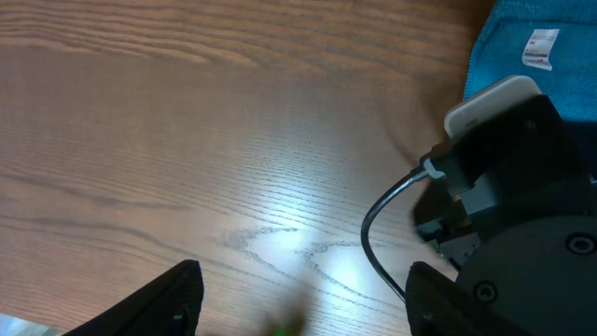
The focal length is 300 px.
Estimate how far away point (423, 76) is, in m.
0.30
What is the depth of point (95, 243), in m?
0.44
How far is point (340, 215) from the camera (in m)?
0.35
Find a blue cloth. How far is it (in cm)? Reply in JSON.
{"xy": [519, 17], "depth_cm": 25.7}
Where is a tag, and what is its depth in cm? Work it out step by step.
Location: (537, 49)
Opposite edges: (536, 67), (543, 30)
Apparent span = √((543 − 536)² + (67 − 30)²) = 38 px
Actual span ≈ 3.0 cm
Depth = focal length × actual span / apparent span = 300 × 3.0 / 38 = 23.7 cm
